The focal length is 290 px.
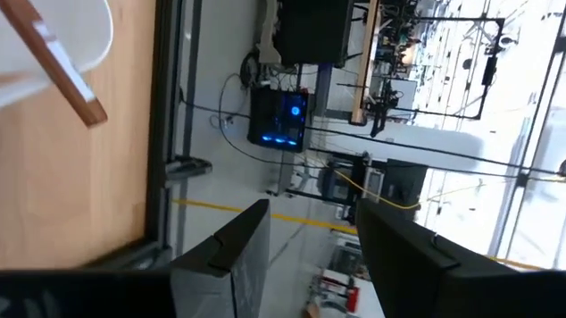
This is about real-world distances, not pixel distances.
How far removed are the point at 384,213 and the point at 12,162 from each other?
0.775ft

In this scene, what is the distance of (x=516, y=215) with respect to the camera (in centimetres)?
302.0

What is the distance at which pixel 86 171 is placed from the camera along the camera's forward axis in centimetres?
24.1

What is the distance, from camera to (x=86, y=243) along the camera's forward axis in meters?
0.253

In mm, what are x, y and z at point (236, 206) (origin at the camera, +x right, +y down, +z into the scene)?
(-395, 403, 2432)

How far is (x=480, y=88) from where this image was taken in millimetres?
2776

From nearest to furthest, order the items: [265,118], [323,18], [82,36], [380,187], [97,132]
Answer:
[82,36] → [97,132] → [323,18] → [265,118] → [380,187]

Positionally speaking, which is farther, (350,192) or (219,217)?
(350,192)

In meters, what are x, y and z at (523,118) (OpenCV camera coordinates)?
(2.436, -0.412, 2.886)

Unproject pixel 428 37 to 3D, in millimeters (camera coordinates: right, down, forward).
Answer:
(1472, -1237, 2912)

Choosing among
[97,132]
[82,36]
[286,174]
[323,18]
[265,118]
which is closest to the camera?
[82,36]

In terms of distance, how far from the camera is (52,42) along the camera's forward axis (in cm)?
12.9

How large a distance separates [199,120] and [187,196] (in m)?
0.469

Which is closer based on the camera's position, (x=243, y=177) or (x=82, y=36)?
(x=82, y=36)

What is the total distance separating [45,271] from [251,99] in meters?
2.343

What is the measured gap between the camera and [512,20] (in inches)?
110.27

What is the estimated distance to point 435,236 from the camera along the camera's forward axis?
0.073 meters

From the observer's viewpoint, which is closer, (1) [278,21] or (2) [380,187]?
(1) [278,21]

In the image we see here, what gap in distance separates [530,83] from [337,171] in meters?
2.085

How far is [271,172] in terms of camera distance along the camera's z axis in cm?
304.0

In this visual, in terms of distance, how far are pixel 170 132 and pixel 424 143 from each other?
3.290 metres

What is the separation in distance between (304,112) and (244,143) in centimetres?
55.1

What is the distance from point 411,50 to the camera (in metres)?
2.960
